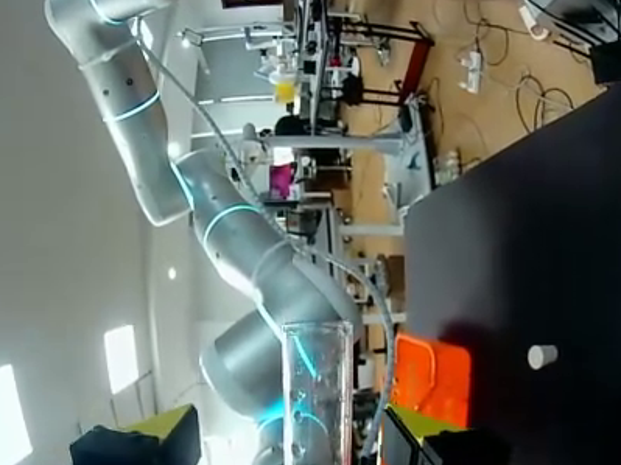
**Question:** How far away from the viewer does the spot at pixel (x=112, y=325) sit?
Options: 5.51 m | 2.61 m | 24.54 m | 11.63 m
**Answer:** 2.61 m

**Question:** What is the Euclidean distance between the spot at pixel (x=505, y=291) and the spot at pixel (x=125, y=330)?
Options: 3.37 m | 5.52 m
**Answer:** 3.37 m

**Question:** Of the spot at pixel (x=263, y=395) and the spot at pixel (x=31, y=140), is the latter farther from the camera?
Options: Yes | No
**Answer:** Yes

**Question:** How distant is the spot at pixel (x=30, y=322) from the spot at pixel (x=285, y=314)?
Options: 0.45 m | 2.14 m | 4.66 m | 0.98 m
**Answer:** 2.14 m

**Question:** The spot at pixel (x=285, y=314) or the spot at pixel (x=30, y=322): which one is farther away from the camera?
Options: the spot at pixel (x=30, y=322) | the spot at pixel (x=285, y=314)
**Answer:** the spot at pixel (x=30, y=322)

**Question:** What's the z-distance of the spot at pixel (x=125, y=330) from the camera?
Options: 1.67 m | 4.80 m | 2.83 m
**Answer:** 2.83 m

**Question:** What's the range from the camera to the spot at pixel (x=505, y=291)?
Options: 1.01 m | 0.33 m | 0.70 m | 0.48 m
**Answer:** 0.33 m

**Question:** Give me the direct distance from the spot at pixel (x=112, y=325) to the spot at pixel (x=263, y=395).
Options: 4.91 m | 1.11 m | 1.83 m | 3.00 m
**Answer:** 3.00 m

